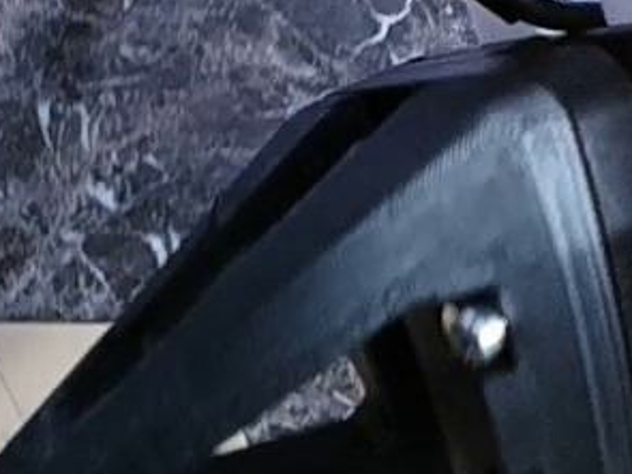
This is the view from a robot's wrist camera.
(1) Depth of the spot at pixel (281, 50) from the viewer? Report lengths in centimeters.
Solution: 39.1 centimeters
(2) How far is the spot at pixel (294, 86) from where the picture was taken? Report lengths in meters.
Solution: 0.379 meters
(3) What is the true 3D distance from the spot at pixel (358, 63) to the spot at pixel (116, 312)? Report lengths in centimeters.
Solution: 23.5 centimeters
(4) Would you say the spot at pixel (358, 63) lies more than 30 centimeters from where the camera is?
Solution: yes
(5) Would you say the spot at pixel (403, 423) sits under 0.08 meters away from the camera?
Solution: no
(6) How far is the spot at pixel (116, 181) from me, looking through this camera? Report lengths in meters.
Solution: 0.284 meters
